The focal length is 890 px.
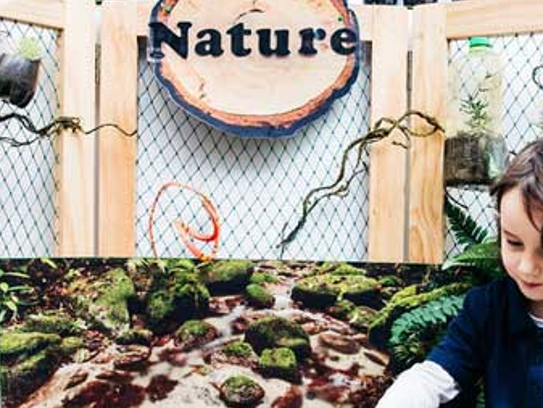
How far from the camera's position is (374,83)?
7.55 ft

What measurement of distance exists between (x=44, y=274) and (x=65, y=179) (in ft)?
1.32

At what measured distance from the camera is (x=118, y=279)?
197 cm

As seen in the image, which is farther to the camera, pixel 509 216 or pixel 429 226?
pixel 429 226

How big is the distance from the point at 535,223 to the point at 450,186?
0.77m

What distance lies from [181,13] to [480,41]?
0.74 meters

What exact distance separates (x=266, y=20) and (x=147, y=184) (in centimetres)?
56

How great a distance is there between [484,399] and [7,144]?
4.66 ft

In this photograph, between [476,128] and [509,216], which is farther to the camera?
[476,128]

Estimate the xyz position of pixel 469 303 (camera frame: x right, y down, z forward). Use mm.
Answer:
(388, 196, 1722)

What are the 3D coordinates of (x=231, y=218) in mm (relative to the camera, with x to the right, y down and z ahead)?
(-111, 42, 2500)

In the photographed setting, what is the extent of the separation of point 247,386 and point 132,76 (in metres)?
0.87

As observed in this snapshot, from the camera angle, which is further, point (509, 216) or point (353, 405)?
point (353, 405)

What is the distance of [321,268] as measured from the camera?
6.46 ft

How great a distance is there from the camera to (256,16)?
227 centimetres

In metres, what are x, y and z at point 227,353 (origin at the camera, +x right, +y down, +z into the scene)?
(-0.10, 0.33, 1.95)

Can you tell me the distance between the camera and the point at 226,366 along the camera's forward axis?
6.38ft

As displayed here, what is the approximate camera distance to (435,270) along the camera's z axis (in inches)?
76.6

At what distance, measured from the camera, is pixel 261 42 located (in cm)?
228

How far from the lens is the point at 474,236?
205cm

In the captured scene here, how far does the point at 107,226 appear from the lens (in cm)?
232
